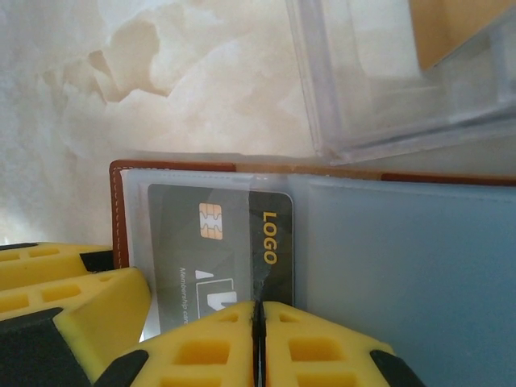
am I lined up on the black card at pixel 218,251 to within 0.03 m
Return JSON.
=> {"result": true}
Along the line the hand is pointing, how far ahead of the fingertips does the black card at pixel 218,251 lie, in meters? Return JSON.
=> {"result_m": 0.015}
